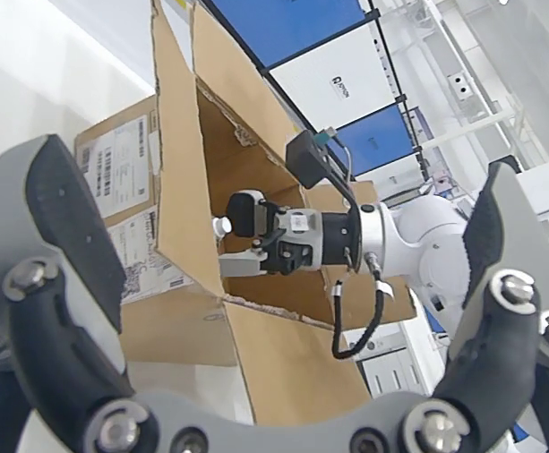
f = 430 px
Prompt: Next, the distance between pixel (287,197) and pixel (474,369).
Options: 0.61 meters | 0.15 meters | 0.24 meters | 0.38 meters
Response: 0.61 meters

Prompt: Give the depth of pixel (373,421) relative to the camera.
Options: 0.06 meters | 0.03 meters | 0.12 meters | 0.22 meters
Response: 0.06 meters

Prompt: closest to cam between pixel (287,197) and pixel (348,81)?
Options: pixel (287,197) | pixel (348,81)
Response: pixel (287,197)

Prompt: Work out how far pixel (478,55) is from pixel (460,70).
Options: 1.70 meters | 0.86 meters | 0.43 meters
Response: 0.43 meters

Prompt: the depth at pixel (460,70)?
Options: 6.33 meters | 9.36 meters
Response: 6.33 meters

Prompt: What distance is pixel (474,369) from the camera at?
Options: 0.04 meters | 0.23 meters | 0.07 meters | 0.13 meters
Response: 0.07 meters

Prompt: Range to pixel (232,136)?
Options: 1.15 meters | 2.46 meters | 0.54 meters
Response: 0.54 meters

Prompt: Looking at this photo, what's the depth of pixel (478,55)?
Options: 3.37 meters | 12.05 meters | 1.78 meters | 6.37 meters
Response: 6.37 meters

